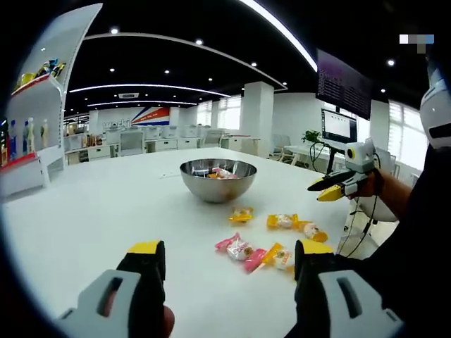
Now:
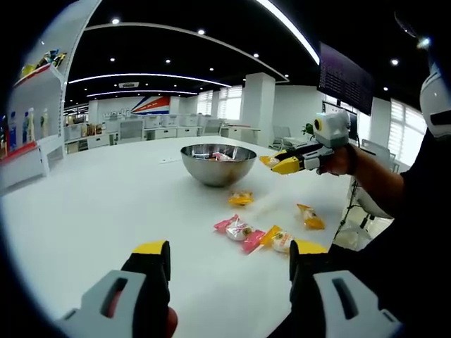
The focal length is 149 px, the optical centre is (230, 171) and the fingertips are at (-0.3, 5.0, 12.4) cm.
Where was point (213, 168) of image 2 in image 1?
[212, 186]
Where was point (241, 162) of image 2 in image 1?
[241, 179]
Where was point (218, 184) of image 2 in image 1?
[217, 201]
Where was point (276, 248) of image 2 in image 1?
[278, 266]
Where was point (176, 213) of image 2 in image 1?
[176, 231]
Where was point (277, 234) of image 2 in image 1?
[279, 252]
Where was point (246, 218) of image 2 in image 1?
[247, 236]
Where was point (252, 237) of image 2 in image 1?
[254, 256]
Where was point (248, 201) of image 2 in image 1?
[249, 218]
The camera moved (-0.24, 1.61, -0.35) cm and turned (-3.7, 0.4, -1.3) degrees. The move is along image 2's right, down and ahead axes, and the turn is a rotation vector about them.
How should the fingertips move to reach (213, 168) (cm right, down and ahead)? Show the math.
In image 1: (212, 186)
Lens distortion: small
Without the rotation = (212, 186) rotated by (3.7, -0.4, 1.3) degrees = (211, 176)
Shift in y = 176 - 168 = 8 px, too small to triangulate
Estimated depth ~ 30.7 cm
Right of the camera = (x - centre x) * depth / focal length = (213 - 230) * 30.7 / 149 = -3.5 cm
Down from the camera = (y - centre y) * depth / focal length = (168 - 171) * 30.7 / 149 = -0.6 cm
From the fingertips = (right, down, depth) - fingertips = (-3.5, -0.6, 30.7) - (-0.3, 5.0, 12.4) = (-3.2, -5.6, 18.3) cm
Between the fingers? no
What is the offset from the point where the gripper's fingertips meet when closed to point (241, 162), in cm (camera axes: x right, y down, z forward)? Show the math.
In image 1: (241, 179)
Lens distortion: small
Without the rotation = (241, 179) rotated by (3.7, -0.4, 1.3) degrees = (240, 170)
Shift in y = 170 - 162 = 8 px, too small to triangulate
Estimated depth ~ 31.2 cm
Right of the camera = (x - centre x) * depth / focal length = (241 - 230) * 31.2 / 149 = 2.3 cm
Down from the camera = (y - centre y) * depth / focal length = (162 - 171) * 31.2 / 149 = -1.9 cm
From the fingertips = (right, down, depth) - fingertips = (2.3, -1.9, 31.2) - (-0.3, 5.0, 12.4) = (2.6, -6.9, 18.8) cm
Between the fingers? no
